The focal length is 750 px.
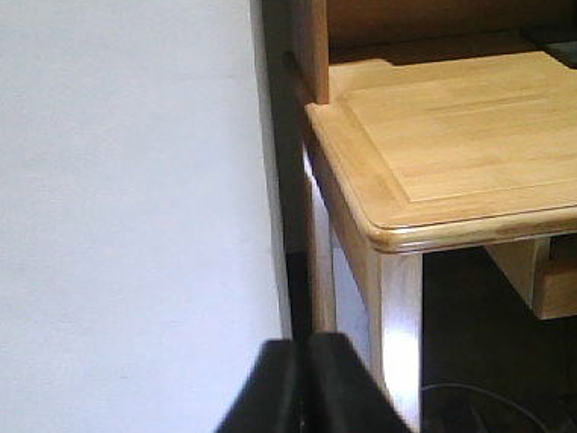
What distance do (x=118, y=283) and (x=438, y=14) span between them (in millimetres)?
551

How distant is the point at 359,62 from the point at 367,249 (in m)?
0.42

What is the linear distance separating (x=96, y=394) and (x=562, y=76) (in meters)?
0.68

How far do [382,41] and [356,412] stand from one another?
97.0 cm

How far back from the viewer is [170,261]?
2.898 ft

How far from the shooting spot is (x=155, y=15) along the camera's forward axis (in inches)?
29.80

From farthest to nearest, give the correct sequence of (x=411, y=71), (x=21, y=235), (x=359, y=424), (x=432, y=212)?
(x=411, y=71) → (x=21, y=235) → (x=432, y=212) → (x=359, y=424)

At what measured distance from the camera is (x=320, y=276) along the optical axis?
97.5 cm

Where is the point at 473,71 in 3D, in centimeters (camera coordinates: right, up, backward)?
(22.0, 17.2, -88.9)

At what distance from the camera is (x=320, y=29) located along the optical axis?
78.8 cm

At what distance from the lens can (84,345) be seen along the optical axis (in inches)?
36.07

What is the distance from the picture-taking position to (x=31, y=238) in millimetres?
846

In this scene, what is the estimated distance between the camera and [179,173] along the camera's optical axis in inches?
32.91

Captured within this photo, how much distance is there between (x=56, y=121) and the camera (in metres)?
0.79

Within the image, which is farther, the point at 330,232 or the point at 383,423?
the point at 330,232

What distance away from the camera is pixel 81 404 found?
95.3cm

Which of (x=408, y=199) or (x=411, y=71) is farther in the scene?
(x=411, y=71)

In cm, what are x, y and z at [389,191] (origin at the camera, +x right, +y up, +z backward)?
(8.6, 2.1, -62.9)

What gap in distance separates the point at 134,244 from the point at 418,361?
1.222ft

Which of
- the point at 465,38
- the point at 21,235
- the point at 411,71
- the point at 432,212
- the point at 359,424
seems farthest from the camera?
the point at 465,38

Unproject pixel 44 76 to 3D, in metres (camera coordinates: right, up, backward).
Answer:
(-0.248, 0.143, -0.769)

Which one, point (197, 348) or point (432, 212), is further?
point (197, 348)
